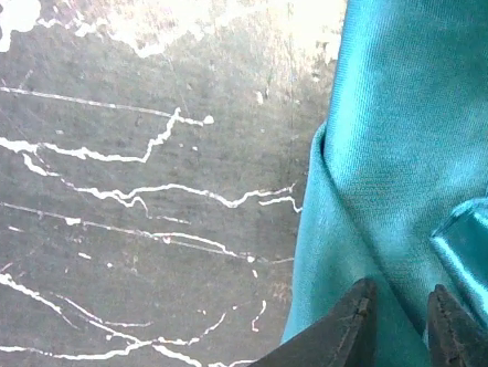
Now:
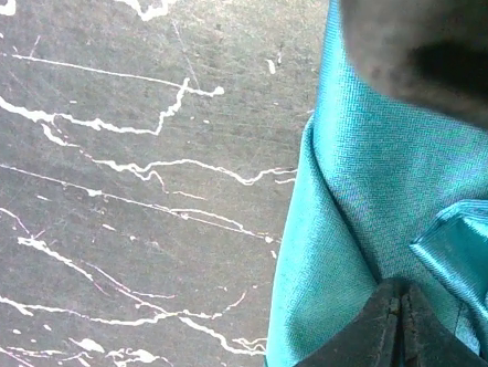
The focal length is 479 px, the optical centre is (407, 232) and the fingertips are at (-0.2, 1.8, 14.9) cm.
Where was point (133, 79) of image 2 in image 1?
[124, 109]
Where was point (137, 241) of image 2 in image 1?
[114, 268]
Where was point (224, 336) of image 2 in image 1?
[200, 362]
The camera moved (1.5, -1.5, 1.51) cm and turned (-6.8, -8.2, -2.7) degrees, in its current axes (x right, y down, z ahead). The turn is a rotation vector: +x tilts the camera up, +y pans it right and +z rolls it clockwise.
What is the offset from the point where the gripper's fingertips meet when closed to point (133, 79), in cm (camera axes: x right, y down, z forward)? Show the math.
Match in image 1: (124, 109)
Lens distortion: small
Without the rotation = (124, 109) rotated by (6.8, 8.2, 2.7) degrees = (208, 46)
Shift in x = 208 - 133 = 75 px
Pixels from centre = 208 - 407 = -199 px
Depth = (focal length × move right - pixels from centre × move ahead) / shift = (479 × 1.5 - (-199) × 1.51) / 75 = (718.5 - (-300.49)) / 75 = 1018.99 / 75 = 13.6 cm
Right of the camera = (x - centre x) × depth / focal length = (133 - 407) × 13.6 / 479 = -7.8 cm
Down from the camera = (y - centre y) × depth / focal length = (79 - 232) × 13.6 / 479 = -4.3 cm
Offset = (right, down, depth) - fingertips = (-7.8, -4.3, 13.6) - (-0.2, 1.8, 14.9) = (-7.6, -6.1, -1.3) cm
Would closing now pinch that exact spot? no
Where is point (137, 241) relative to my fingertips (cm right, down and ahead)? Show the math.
Match in image 1: (114, 268)
Lens distortion: small
Without the rotation = (114, 268) rotated by (6.8, 8.2, 2.7) degrees = (201, 199)
Shift in x = 201 - 137 = 64 px
Pixels from centre = 201 - 407 = -206 px
Depth = (focal length × move right - pixels from centre × move ahead) / shift = (479 × 1.5 - (-206) × 1.51) / 64 = (718.5 - (-311.06)) / 64 = 1029.56 / 64 = 16.1 cm
Right of the camera = (x - centre x) × depth / focal length = (137 - 407) × 16.1 / 479 = -9.1 cm
Down from the camera = (y - centre y) × depth / focal length = (241 - 232) × 16.1 / 479 = 0.3 cm
Offset = (right, down, depth) - fingertips = (-9.1, 0.3, 16.1) - (-0.2, 1.8, 14.9) = (-8.9, -1.5, 1.2) cm
Would closing now pinch that exact spot? no
